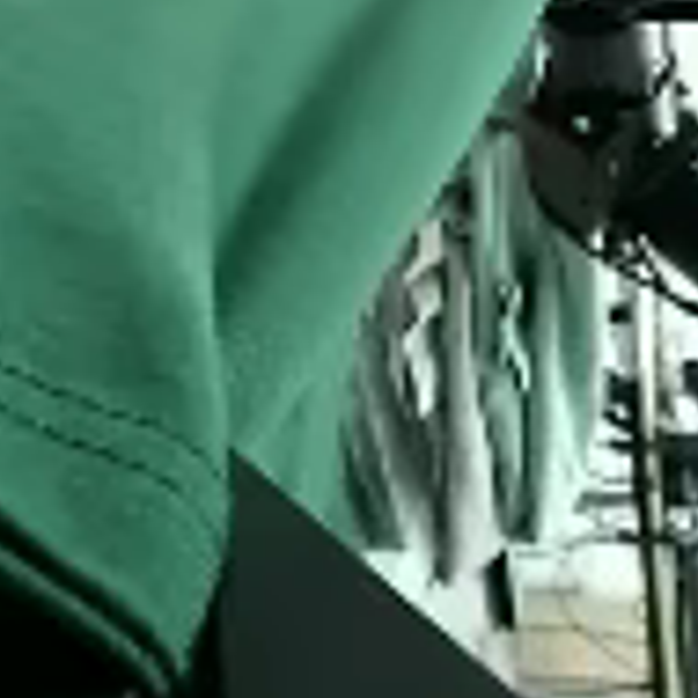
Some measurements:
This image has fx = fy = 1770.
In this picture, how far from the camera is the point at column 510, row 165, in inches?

38.1 inches

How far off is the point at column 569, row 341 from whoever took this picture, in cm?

102.1 centimetres

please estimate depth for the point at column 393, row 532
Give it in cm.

101.2 centimetres

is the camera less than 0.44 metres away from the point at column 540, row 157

Nope

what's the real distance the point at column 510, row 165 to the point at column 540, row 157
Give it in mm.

17 millimetres

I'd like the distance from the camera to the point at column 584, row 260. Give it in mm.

1001 millimetres

